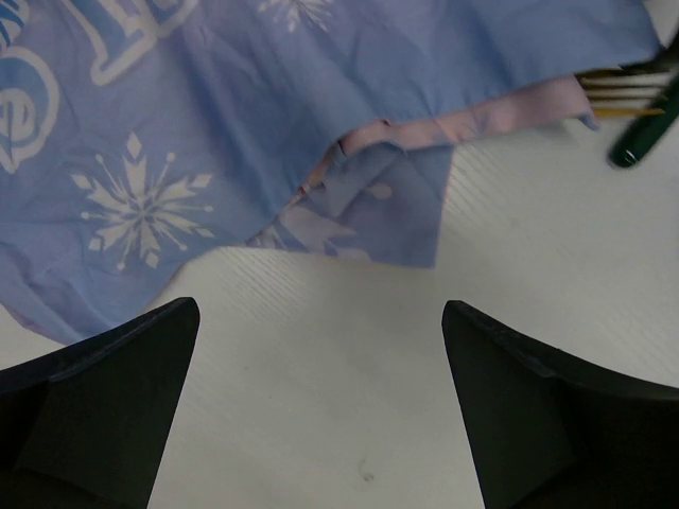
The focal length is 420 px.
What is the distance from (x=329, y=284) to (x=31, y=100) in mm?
199

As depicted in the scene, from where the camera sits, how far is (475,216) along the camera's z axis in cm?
23.2

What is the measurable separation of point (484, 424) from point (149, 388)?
91 mm

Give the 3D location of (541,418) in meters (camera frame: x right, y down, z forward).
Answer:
(0.041, 0.031, 0.081)

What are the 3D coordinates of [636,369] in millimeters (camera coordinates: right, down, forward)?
(180, 65, 245)

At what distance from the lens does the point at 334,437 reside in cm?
26.8

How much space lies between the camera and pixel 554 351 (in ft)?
0.313

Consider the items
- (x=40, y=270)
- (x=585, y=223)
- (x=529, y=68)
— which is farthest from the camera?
(x=40, y=270)

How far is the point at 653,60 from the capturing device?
20.9 centimetres

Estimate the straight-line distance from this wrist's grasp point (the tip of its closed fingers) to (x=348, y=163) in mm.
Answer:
107

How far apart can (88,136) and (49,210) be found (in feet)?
0.172

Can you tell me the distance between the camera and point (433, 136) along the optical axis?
0.223m

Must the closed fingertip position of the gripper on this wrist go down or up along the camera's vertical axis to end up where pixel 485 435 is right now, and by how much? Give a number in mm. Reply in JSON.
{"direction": "down", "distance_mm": 30}

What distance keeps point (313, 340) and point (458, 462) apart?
124 mm

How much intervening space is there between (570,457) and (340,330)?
0.184 m

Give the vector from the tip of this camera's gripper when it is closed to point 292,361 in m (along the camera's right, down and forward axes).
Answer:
(-0.021, 0.045, 0.108)

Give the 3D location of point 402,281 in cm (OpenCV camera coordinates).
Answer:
(3.9, 1.2, 24.2)

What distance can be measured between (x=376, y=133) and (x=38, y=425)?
196 millimetres

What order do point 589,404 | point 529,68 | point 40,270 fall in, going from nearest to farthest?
point 589,404 < point 529,68 < point 40,270

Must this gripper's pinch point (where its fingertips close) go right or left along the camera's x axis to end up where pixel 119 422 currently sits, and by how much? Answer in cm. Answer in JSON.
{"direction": "left", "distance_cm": 4.6}

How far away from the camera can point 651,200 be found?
0.224 metres

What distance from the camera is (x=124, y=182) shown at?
0.787 feet

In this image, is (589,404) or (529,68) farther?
(529,68)

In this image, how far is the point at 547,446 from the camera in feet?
0.257

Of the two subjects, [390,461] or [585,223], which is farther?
[390,461]

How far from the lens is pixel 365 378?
0.257 meters
